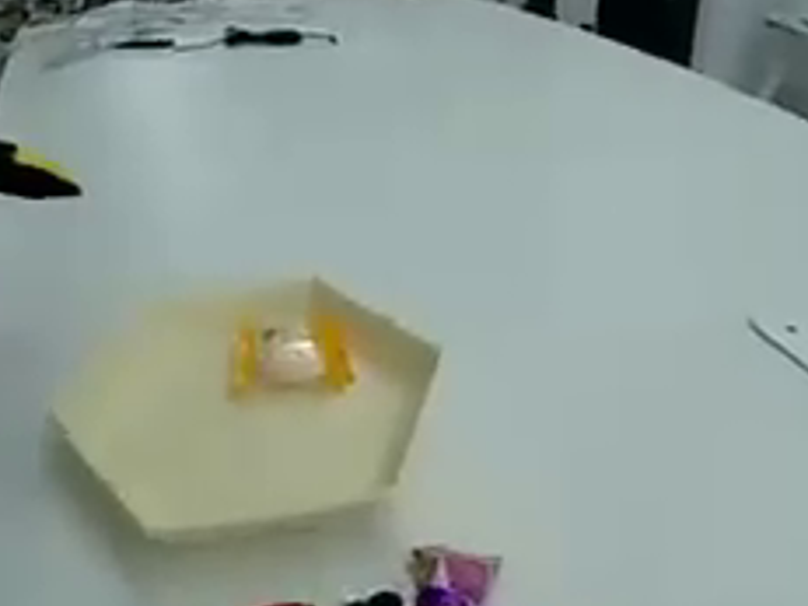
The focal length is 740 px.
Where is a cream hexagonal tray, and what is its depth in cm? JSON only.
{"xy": [201, 460], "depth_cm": 38.1}
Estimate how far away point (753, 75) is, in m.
2.794
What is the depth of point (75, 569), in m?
0.317
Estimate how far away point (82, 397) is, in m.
0.386
